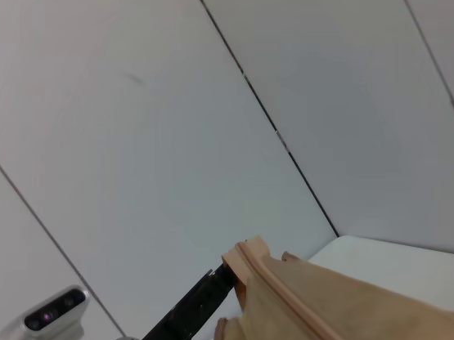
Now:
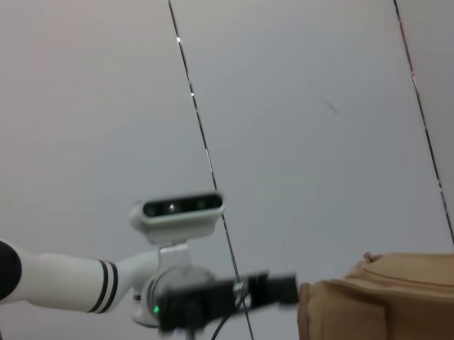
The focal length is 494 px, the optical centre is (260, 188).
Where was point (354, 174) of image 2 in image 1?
[184, 143]
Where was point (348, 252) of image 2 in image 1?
[205, 224]
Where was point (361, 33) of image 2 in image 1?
out of view
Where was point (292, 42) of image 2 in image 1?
[60, 16]
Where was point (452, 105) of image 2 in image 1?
[258, 43]
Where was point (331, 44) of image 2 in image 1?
[108, 6]
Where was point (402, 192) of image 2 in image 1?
[239, 145]
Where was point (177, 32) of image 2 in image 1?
out of view
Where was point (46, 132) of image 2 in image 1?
out of view
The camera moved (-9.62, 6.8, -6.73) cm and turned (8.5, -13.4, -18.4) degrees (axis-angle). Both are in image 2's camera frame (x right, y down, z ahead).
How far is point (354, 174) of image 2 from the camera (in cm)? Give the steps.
Same point in image 1: (184, 143)
Lens distortion: small
Corrected for the turn = (184, 143) rotated by (-8.5, 13.4, 18.4) degrees = (305, 213)
Shift in x = 305 - 354 = -49 px
Pixels from centre = 305 - 260 = 45 px
Depth = (focal length * move right - pixels from centre * move ahead) / shift = (494 * (-9.62) - 45 * (-6.73)) / (-49) = (-4752.28 - (-302.85)) / (-49) = -4449.43 / (-49) = 90.8 cm
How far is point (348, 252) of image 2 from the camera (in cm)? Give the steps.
Same point in image 1: (205, 224)
Lens distortion: small
Corrected for the turn = (205, 224) rotated by (-8.5, 13.4, 18.4) degrees = (299, 297)
Shift in x = 299 - 348 = -49 px
Pixels from centre = 299 - 260 = 39 px
Depth = (focal length * move right - pixels from centre * move ahead) / shift = (494 * (-9.62) - 39 * (-6.73)) / (-49) = (-4752.28 - (-262.47)) / (-49) = -4489.81 / (-49) = 91.6 cm
